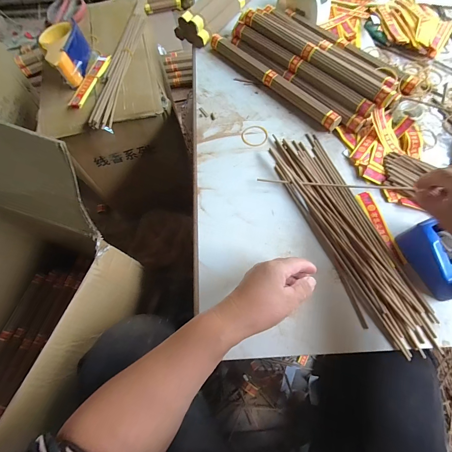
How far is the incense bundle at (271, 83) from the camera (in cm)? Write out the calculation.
Edge pixels: (211, 39), (337, 126)
Real size ≈ 28.8 cm
Size in the image = √((337 − 211)² + (126 − 39)²) = 153 px
Focal length ≈ 260 px
Depth = focal length × real size ÷ size in the image = 260 × 28.8 ÷ 153 = 48.9 cm
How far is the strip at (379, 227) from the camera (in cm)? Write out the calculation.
Edge pixels: (360, 192), (402, 264)
Real size ≈ 12.3 cm
Size in the image = √((402 − 360)² + (264 − 192)²) = 83 px
Depth = focal length × real size ÷ size in the image = 260 × 12.3 ÷ 83 = 38.5 cm
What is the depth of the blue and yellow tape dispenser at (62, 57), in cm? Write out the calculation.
Edge pixels: (48, 27), (81, 83)
Real size ≈ 14.0 cm
Size in the image = √((81 − 48)² + (83 − 27)²) = 65 px
Depth = focal length × real size ÷ size in the image = 260 × 14.0 ÷ 65 = 56.0 cm
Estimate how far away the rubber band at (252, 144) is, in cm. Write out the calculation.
Edge pixels: (240, 136), (268, 136)
Real size ≈ 4.9 cm
Size in the image = 268 − 240 = 28 px
Depth = focal length × real size ÷ size in the image = 260 × 4.9 ÷ 28 = 45.5 cm
